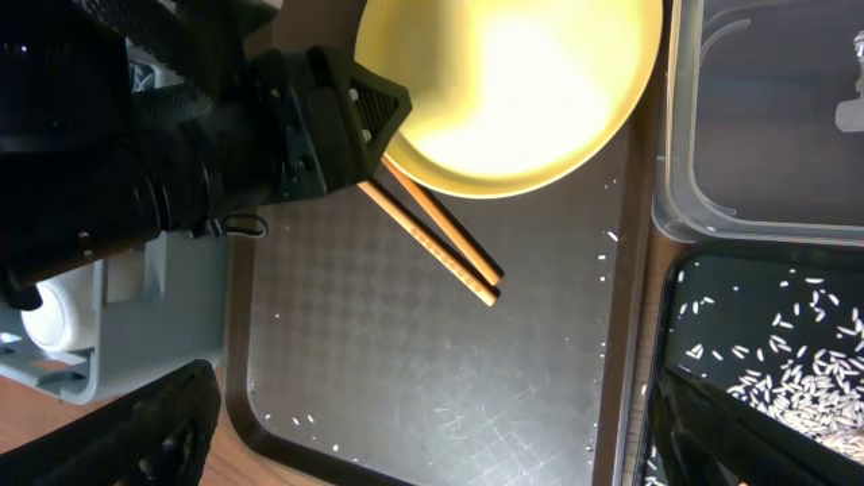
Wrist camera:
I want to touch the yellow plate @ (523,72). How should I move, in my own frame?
5.7 centimetres to the right, 5.4 centimetres up, 21.8 centimetres forward
